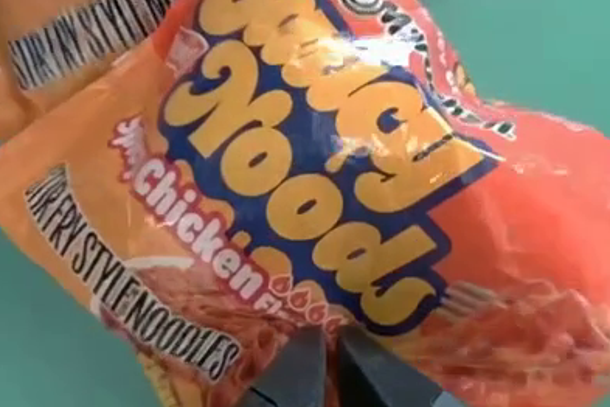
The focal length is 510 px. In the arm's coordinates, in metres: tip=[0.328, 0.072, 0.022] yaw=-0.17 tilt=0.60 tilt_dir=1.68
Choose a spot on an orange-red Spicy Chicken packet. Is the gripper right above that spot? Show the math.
Orange-red Spicy Chicken packet: pixel (278, 184)
Where the gripper would land: (350, 362)
Error right in the image ≈ -0.010 m
Error up in the image ≈ 0.032 m
Image right, in the arm's axes = (cos(yaw), sin(yaw)) = (cos(-0.17), sin(-0.17)) = (0.986, -0.169)
Image up, in the arm's axes = (-sin(yaw), cos(yaw)) = (0.169, 0.986)
Move = error right * image right + error up * image up = -0.010 * (0.986, -0.169) + 0.032 * (0.169, 0.986) = (-0.004, 0.033) m
Goal = tip + move = (0.328, 0.072) + (-0.004, 0.033) = (0.324, 0.105) m
Length of the move = sqrt((-0.004)^2 + 0.033^2) = 0.033 m
Lined up (within 0.02 m)? 0.033 >= 0.02, so no
